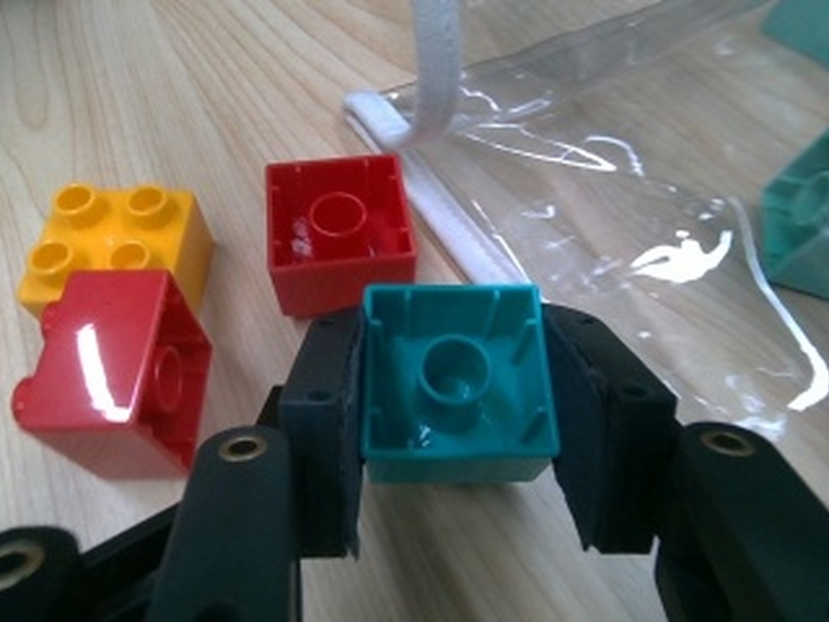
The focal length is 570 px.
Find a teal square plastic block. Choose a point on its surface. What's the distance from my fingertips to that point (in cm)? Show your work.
Where the fingertips would meet: at (450, 344), depth: about 11.2 cm
Teal square plastic block: at (457, 410), depth: about 8.4 cm
Forward = object depth - fingertip depth = 8.4 - 11.2 = -2.8 cm
Right of the fingertips: about -0.1 cm
Down from the fingertips: about 0.8 cm
Straight-line distance = sqrt(forward^2 + right^2 + down^2) = sqrt((-2.8)^2 + (-0.1)^2 + 0.8^2) = 2.9 cm
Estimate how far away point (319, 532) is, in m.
0.071
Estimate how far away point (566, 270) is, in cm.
14.6
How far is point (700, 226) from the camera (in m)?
0.155
